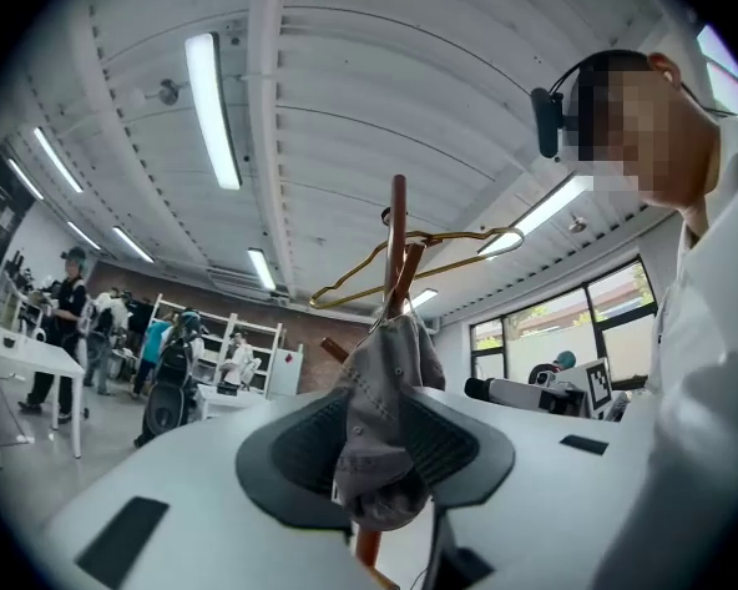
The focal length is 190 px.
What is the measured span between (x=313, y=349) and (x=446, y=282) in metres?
3.223

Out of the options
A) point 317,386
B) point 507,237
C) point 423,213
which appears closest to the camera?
point 507,237

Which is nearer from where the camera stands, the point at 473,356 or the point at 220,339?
the point at 220,339

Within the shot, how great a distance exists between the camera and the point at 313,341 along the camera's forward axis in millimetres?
4253

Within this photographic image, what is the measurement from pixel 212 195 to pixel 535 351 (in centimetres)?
555.1

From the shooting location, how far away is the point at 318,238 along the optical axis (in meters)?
2.473

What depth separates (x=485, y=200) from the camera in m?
1.463

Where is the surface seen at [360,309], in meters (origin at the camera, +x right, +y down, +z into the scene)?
(-0.197, 0.366, 4.559)

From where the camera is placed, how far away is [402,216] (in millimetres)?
329

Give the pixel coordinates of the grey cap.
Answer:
(380, 434)

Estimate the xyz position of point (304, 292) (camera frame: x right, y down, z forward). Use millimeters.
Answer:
(-1510, -57, 4313)

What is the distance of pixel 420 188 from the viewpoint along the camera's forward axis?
5.269 ft

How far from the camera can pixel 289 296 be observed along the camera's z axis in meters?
4.118

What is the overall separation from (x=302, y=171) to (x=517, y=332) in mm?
4409

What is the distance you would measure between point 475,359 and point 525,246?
119.90 inches

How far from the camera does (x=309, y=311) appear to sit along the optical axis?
4.243 meters

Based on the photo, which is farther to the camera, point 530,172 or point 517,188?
point 517,188

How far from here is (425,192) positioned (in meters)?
1.633
